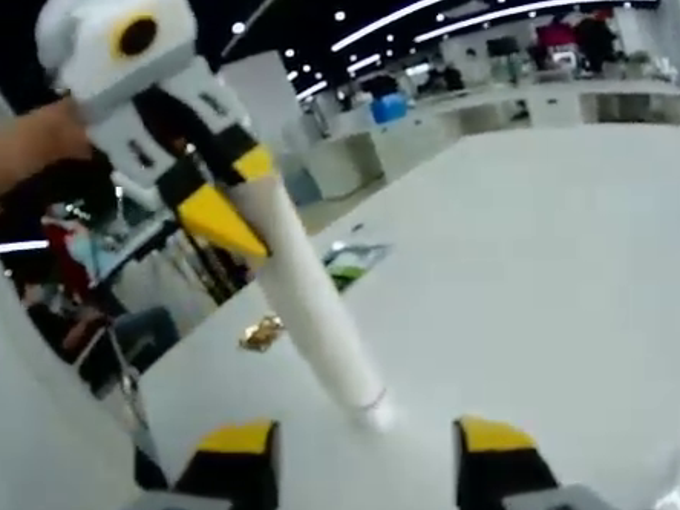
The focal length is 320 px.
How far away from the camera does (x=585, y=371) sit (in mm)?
163

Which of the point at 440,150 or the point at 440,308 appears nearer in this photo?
the point at 440,308

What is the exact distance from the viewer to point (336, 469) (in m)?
0.19

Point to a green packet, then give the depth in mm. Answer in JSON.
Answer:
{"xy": [351, 262], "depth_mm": 471}

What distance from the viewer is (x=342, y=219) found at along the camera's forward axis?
0.68 metres

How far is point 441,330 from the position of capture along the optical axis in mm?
272

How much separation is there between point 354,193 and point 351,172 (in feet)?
0.88

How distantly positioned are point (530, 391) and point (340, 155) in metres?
3.77

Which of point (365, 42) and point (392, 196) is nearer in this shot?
point (392, 196)

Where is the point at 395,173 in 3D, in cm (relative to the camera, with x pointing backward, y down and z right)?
(-303.3, -79.9, 53.4)

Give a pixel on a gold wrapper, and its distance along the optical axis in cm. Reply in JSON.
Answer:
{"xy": [258, 331], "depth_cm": 40.8}

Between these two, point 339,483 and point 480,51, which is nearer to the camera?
point 339,483

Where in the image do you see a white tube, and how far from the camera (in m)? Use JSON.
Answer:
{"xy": [313, 300], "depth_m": 0.165}

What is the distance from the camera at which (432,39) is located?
451.6 centimetres

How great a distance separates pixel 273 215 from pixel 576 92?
2331 millimetres

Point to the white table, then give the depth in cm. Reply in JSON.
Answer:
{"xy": [595, 300], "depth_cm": 20.8}

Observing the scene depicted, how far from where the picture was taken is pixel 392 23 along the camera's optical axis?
4551mm

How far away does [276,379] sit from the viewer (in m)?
0.31

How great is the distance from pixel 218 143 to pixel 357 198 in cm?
350.7

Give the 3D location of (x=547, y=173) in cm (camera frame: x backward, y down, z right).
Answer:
(-47.5, -15.4, 36.6)

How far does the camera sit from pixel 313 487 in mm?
180
